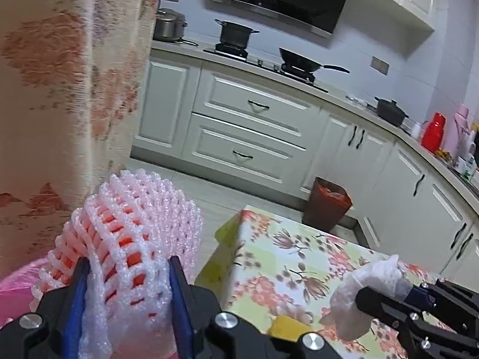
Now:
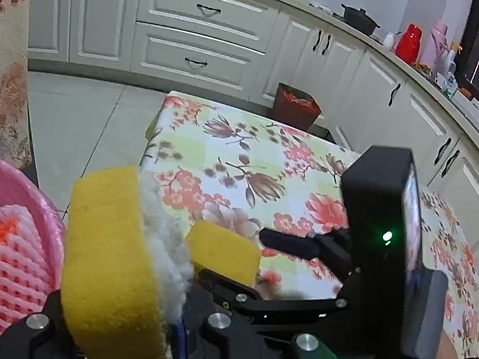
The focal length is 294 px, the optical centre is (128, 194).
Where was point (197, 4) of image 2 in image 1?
[248, 101]
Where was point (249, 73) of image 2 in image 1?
[289, 167]
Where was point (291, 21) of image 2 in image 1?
[330, 117]
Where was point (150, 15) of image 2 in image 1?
[205, 108]
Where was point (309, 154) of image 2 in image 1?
[346, 259]
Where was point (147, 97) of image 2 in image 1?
[193, 184]
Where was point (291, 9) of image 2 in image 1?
[330, 106]
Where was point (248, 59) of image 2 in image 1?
[290, 154]
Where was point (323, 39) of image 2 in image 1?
[357, 134]
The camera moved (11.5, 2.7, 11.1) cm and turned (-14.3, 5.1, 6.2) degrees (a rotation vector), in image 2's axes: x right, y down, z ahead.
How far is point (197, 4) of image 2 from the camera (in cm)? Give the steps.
Same point in image 1: (248, 101)
Lens distortion: too large to triangulate
Depth ≈ 125.8 cm
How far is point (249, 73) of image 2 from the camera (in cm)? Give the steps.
Same point in image 1: (289, 167)
Lens distortion: too large to triangulate
Depth ≈ 146.4 cm
